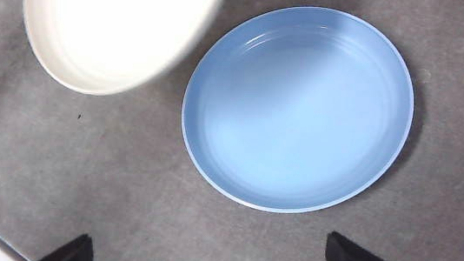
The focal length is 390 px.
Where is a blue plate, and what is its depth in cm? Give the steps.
Location: (298, 111)
Edge pixels: (182, 109), (412, 109)
Span in pixels = 412 - 182 = 230 px
Physical span: about 19.7 cm
Distance from the camera = focal length * physical span / span in pixels = 390 * 19.7 / 230 = 33.4 cm
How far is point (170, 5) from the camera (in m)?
0.32
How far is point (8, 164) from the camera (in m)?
0.44
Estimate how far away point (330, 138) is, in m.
0.34
